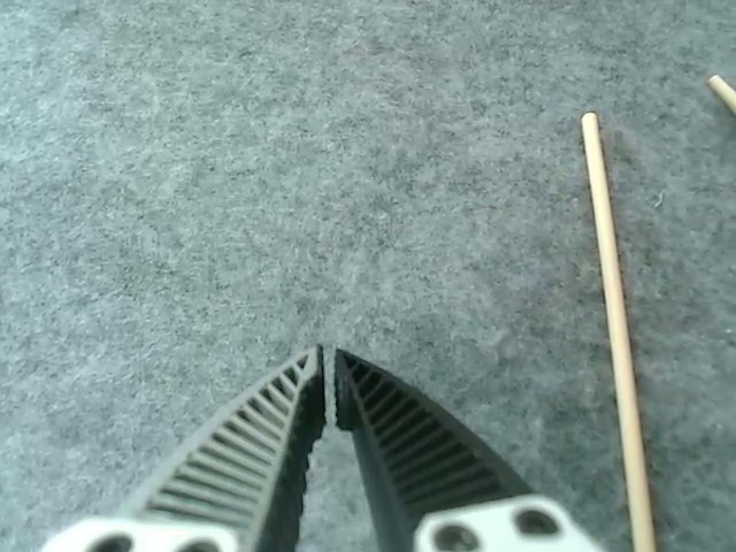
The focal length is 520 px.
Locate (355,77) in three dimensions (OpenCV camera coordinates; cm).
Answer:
(-0.4, -8.2, 21.2)

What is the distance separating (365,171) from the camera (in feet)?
0.646

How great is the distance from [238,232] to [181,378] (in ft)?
0.181

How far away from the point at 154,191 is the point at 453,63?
129 mm

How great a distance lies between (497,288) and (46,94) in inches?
7.83

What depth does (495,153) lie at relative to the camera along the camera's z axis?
0.648 ft

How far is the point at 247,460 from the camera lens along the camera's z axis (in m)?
0.091

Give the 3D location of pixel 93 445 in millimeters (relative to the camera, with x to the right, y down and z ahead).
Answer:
(-88, 54, 168)

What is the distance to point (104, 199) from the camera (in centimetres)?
19.8

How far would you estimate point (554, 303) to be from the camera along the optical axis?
0.177 m

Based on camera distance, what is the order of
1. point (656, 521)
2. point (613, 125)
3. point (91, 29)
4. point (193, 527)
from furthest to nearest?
point (91, 29), point (613, 125), point (656, 521), point (193, 527)

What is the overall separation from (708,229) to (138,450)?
0.208 m

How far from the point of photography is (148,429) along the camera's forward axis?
0.555ft

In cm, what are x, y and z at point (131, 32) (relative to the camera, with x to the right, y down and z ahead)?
(-10.1, -10.6, 22.6)

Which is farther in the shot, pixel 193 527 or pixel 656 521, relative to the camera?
pixel 656 521

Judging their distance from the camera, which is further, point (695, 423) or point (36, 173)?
point (36, 173)

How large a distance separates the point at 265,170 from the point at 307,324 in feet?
0.209

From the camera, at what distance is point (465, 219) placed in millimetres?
189

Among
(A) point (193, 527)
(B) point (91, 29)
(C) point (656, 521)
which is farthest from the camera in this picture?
(B) point (91, 29)

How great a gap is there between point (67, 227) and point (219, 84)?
81 mm

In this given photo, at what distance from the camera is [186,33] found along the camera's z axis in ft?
0.735

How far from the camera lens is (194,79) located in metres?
0.215

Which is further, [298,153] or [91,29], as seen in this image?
[91,29]
